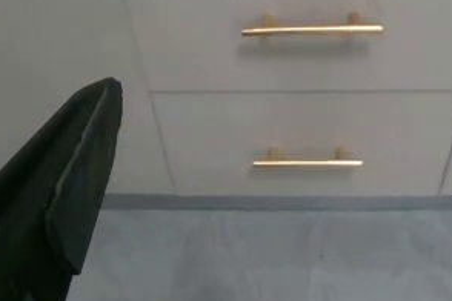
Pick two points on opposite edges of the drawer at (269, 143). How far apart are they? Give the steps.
Physical size ≈ 41.1 cm
Edge pixels: (165, 143), (451, 143)
Apparent size = 451 - 165 = 286 px
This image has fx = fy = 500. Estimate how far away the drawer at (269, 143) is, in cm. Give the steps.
Distance = focal length × physical size / apparent size = 500 × 41.1 / 286 = 71.9 cm
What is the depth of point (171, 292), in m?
0.73
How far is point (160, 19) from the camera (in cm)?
57.3
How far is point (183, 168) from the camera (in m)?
0.77
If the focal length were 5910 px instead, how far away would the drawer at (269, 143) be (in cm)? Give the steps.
Distance = focal length × physical size / apparent size = 5910 × 41.1 / 286 = 849.3 cm
